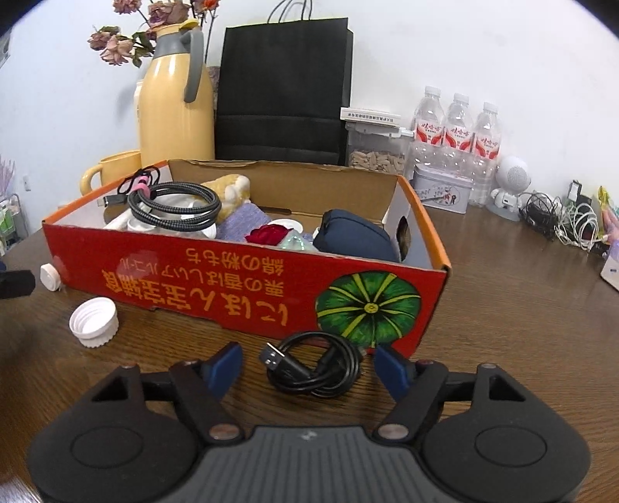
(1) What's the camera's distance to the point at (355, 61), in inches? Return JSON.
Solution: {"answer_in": 18.3}
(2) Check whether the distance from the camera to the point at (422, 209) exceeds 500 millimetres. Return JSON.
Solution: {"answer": false}
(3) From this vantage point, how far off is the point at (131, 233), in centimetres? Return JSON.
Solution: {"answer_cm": 15.4}
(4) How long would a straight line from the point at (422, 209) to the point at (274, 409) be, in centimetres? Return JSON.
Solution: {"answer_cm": 18.4}
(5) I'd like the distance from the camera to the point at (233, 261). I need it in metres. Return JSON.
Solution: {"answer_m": 0.153}
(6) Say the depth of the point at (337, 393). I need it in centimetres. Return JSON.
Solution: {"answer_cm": 14.8}
